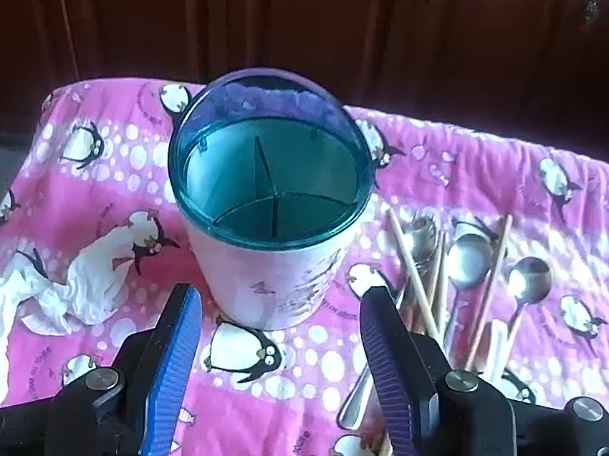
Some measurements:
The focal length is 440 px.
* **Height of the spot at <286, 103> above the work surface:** 12.1 cm
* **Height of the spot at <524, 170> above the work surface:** 4.6 cm
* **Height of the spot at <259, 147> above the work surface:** 9.3 cm
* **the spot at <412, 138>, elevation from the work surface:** 4.9 cm
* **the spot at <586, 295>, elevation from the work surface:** 0.0 cm
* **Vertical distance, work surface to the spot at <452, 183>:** 2.6 cm
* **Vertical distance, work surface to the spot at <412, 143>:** 4.7 cm
